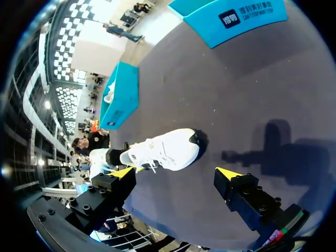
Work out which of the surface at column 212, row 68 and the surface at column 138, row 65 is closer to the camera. The surface at column 212, row 68.
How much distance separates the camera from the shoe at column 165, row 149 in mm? That's 265mm.
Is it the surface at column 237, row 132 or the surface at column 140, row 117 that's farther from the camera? The surface at column 140, row 117 is more distant.
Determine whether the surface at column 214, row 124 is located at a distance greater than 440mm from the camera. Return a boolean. False
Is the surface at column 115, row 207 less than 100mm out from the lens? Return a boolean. True
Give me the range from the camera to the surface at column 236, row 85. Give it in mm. I'd estimate 223mm.
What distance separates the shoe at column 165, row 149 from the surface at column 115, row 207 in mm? They're about 209mm apart.
